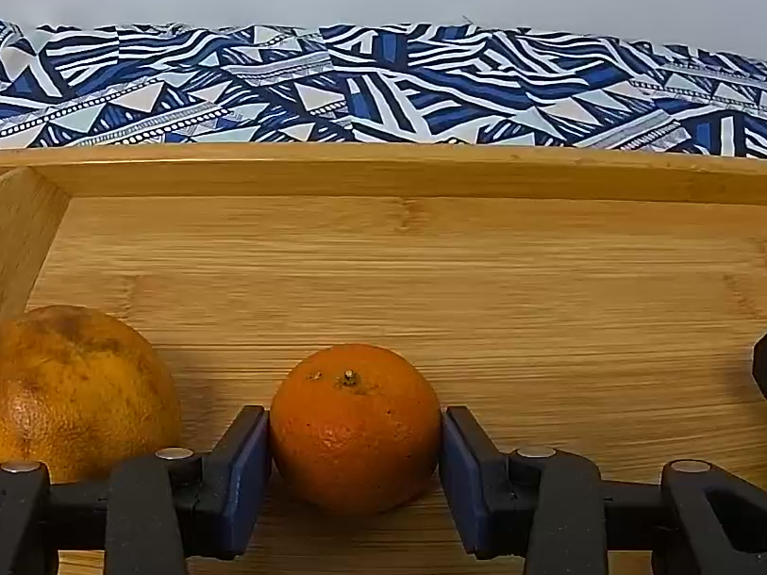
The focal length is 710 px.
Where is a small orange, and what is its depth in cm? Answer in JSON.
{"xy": [355, 420], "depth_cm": 13.7}
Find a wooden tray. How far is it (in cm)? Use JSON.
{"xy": [591, 301], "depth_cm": 21.9}
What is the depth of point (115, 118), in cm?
33.1
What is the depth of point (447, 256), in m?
0.234
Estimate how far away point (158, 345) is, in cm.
20.2
